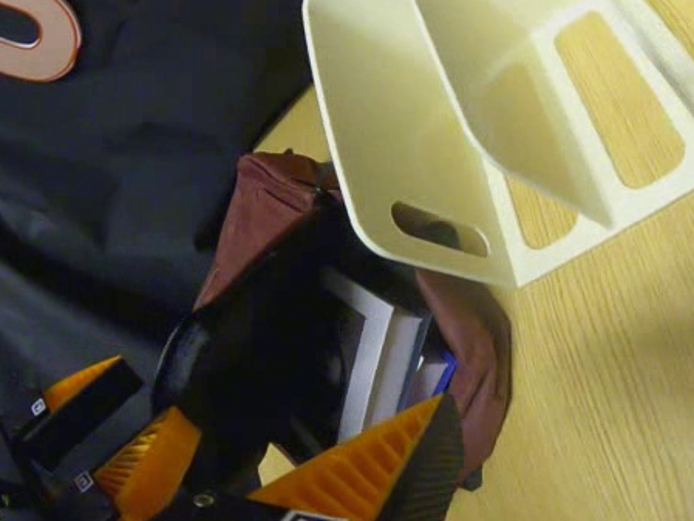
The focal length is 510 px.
farther target (point x=496, y=507, the bag @ x=275, y=207):
bag @ x=275, y=207
point x=503, y=354/point x=158, y=204 closer to camera:
point x=503, y=354
farther target (point x=571, y=11, point x=458, y=95):
point x=571, y=11
lens-to-point x=365, y=455 distance (millimeters):
125
camera depth of point x=415, y=146 (millimeters):
326
the bag @ x=275, y=207 ↔ point x=415, y=146 distance (millimeters):
187
point x=503, y=354 ↔ point x=571, y=11 distance (millimeters):
300
range point x=496, y=507 to point x=458, y=95 (millimeters):
311
